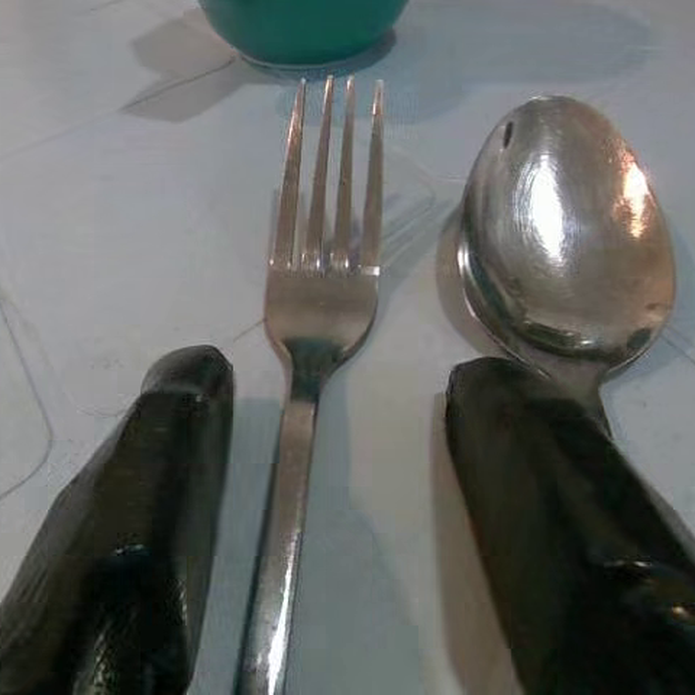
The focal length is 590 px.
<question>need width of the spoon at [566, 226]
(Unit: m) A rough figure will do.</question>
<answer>0.05 meters or so.</answer>
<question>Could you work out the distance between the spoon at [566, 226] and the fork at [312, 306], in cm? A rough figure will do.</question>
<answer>Best guess: 5 centimeters.</answer>
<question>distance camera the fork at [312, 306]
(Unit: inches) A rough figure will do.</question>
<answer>I'd say 5 inches.</answer>
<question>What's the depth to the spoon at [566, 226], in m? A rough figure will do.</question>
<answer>Roughly 0.11 meters.</answer>
